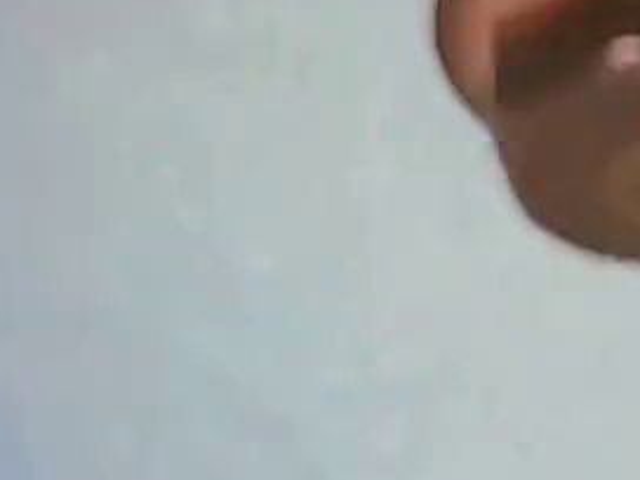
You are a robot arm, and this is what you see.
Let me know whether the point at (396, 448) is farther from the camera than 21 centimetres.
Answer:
Nope.
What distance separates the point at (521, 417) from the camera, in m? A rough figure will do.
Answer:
0.16 metres.
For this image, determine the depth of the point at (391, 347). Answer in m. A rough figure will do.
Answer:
0.16 metres.
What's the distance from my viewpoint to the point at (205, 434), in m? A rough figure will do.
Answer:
0.16 metres.
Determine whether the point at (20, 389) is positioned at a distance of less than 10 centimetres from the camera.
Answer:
Nope.
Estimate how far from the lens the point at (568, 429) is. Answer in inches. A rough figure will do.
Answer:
6 inches.
